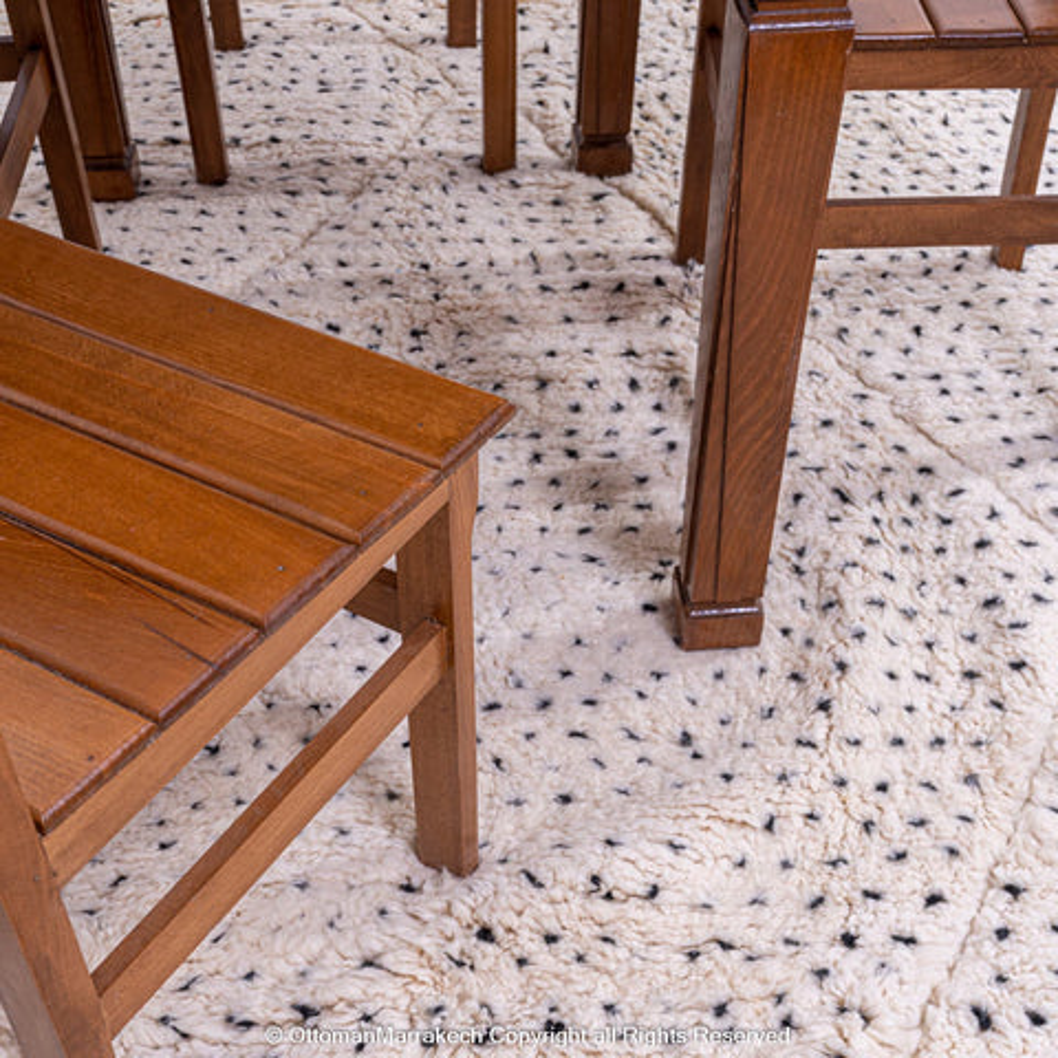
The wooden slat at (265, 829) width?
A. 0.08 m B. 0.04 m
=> B.
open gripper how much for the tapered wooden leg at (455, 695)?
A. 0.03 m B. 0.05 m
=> B.
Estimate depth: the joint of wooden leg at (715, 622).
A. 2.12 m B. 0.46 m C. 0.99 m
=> A.
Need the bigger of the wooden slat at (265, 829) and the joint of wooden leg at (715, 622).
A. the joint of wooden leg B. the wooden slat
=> B.
